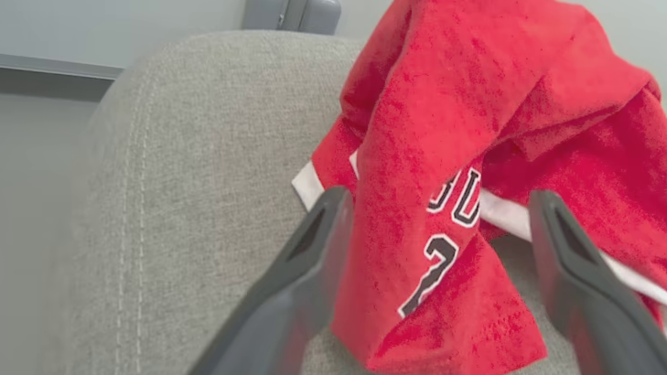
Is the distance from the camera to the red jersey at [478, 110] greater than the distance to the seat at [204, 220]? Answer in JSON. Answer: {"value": false}
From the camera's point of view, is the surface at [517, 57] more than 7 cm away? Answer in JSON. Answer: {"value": true}
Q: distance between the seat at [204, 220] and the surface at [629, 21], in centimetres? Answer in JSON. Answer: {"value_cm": 68.1}
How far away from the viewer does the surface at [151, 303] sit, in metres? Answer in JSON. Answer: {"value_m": 0.175}
